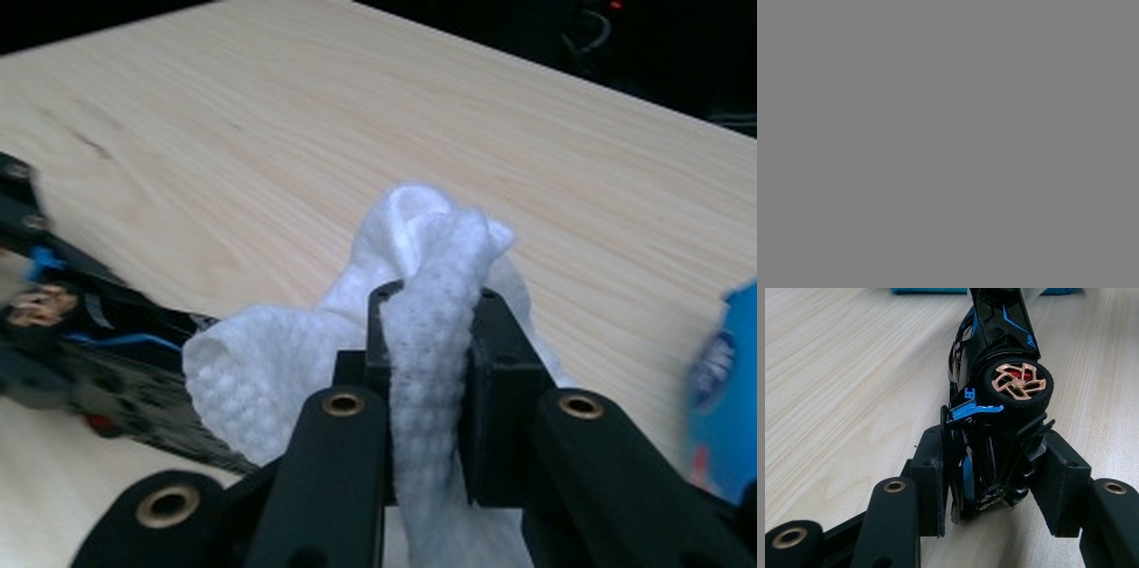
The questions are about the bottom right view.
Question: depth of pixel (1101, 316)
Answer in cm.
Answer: approximately 21.6cm

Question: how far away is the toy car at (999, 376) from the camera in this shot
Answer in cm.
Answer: approximately 6.9cm

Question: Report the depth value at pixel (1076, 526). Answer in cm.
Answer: approximately 7.3cm

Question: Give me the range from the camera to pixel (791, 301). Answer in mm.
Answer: approximately 286mm

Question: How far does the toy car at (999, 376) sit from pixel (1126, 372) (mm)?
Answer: approximately 150mm

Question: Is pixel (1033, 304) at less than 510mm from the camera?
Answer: yes

